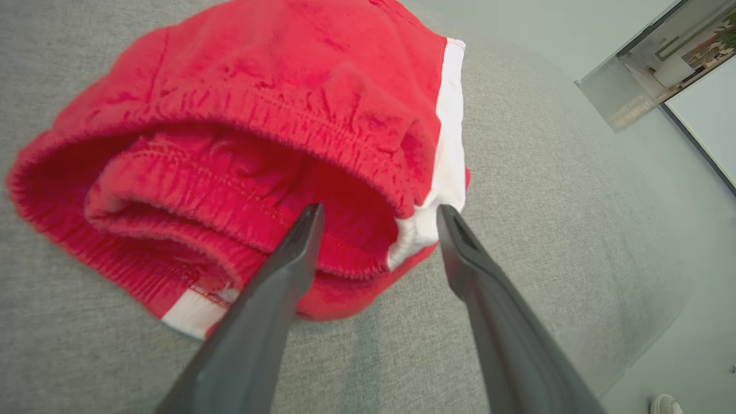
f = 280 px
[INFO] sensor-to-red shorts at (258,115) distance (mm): 81
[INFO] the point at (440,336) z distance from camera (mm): 147
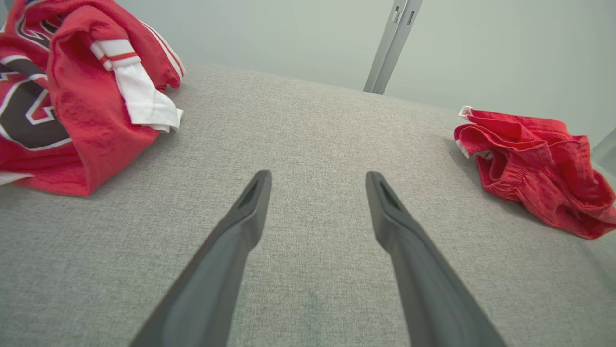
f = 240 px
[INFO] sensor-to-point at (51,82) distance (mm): 135
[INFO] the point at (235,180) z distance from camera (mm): 207
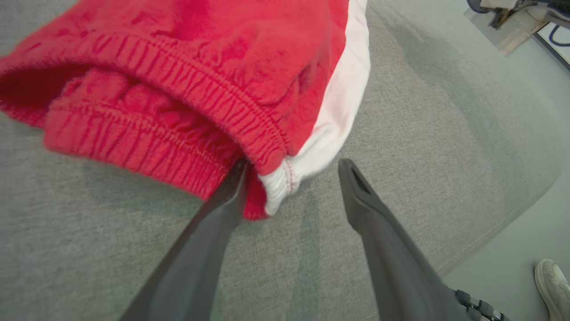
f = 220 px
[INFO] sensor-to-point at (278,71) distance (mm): 90
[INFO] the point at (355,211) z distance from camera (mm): 81
